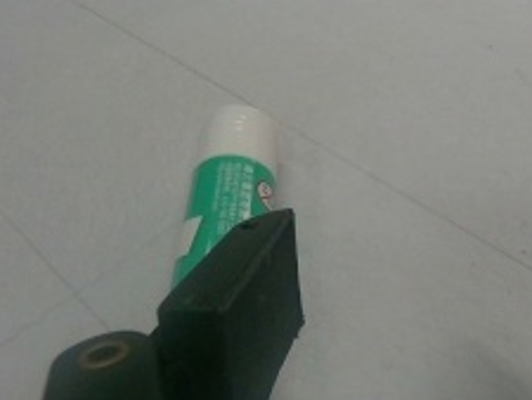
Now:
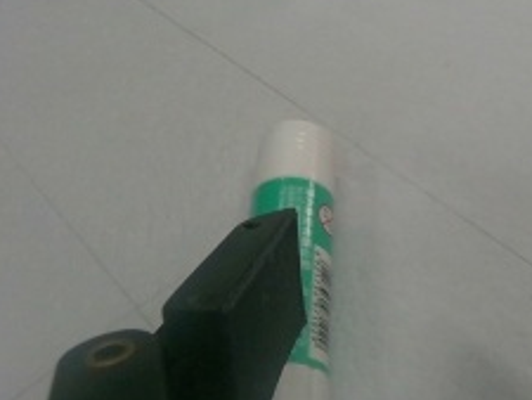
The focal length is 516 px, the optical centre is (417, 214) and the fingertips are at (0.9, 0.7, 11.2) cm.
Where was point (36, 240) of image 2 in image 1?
out of view
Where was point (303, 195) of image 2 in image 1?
[241, 171]
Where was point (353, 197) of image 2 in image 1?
[298, 181]
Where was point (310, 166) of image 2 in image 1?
[250, 147]
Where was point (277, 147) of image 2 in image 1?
[217, 130]
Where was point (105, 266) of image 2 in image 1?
[44, 255]
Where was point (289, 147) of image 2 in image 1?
[228, 130]
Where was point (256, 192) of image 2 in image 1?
[196, 173]
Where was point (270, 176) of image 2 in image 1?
[209, 156]
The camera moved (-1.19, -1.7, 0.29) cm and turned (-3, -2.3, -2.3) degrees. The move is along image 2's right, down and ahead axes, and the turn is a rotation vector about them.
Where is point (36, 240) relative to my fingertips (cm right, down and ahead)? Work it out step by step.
Same point in image 1: out of view, so can't triangulate
Estimated depth ≈ 17.3 cm
Right of the camera = (x - centre x) · depth / focal length = (36 - 417) · 17.3 / 516 = -12.8 cm
Down from the camera = (y - centre y) · depth / focal length = (240 - 214) · 17.3 / 516 = 0.9 cm
From the fingertips = (right, down, depth) - fingertips = (-12.8, 0.9, 17.3) - (0.9, 0.7, 11.2) = (-13.7, 0.2, 6.1) cm
Between the fingers? no
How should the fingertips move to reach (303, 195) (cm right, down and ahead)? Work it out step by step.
Same point in image 1: (241, 171)
Lens distortion: small
Without the rotation = (241, 171) rotated by (3, 2.3, 2.3) degrees = (265, 138)
Parallax in y = 138 - 195 = -57 px
Pixels from centre = 138 - 214 = -76 px
Depth = (focal length · move down - pixels from centre · move ahead) / parallax = (516 · (-1.7) - (-76) · 0.29) / (-57) = (-877.2 - (-22.04)) / (-57) = -855.16 / (-57) = 15.0 cm
Right of the camera = (x - centre x) · depth / focal length = (303 - 417) · 15.0 / 516 = -3.3 cm
Down from the camera = (y - centre y) · depth / focal length = (195 - 214) · 15.0 / 516 = -0.6 cm
From the fingertips = (right, down, depth) - fingertips = (-3.3, -0.6, 15.0) - (0.9, 0.7, 11.2) = (-4.2, -1.3, 3.8) cm
Between the fingers? no
